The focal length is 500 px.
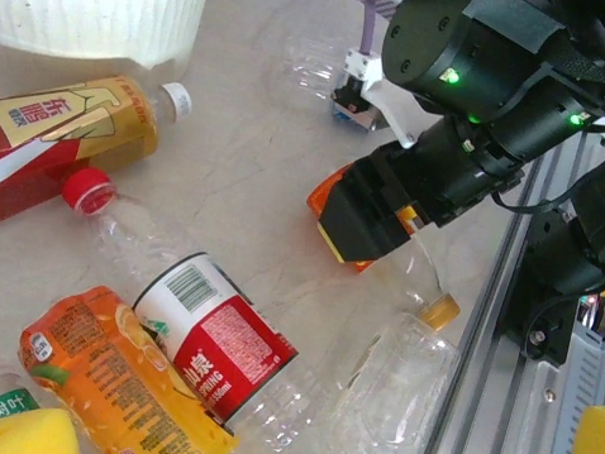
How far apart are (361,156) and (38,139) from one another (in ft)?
0.965

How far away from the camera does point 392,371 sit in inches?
13.12

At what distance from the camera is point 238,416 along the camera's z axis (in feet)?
0.928

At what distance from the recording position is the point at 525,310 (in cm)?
45.5

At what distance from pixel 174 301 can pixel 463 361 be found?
252 mm

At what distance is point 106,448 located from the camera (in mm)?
255

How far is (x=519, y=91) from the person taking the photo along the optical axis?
0.247 m

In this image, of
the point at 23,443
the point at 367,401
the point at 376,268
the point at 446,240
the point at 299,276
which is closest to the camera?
the point at 23,443

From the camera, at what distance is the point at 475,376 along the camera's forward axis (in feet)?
1.335

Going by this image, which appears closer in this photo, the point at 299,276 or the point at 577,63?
the point at 577,63

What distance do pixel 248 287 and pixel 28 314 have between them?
0.489ft

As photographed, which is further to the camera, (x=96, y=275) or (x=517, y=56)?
(x=96, y=275)

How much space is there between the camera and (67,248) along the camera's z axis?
355 mm

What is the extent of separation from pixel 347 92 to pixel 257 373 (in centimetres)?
21.2

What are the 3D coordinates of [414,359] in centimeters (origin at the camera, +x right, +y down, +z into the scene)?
(7.8, 9.3, 34.2)

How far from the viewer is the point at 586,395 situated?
43.4 centimetres

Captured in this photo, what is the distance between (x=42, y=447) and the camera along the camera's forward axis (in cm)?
8.3

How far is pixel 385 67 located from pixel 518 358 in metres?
0.305

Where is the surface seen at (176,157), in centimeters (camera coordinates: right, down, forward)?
(-10.7, -5.9, 43.1)

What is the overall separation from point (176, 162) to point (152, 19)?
112 mm

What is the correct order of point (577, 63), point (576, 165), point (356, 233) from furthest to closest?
point (576, 165), point (356, 233), point (577, 63)

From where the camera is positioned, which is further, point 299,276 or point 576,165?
point 576,165

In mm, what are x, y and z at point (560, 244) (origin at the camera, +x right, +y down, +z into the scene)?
(241, 17, 455)
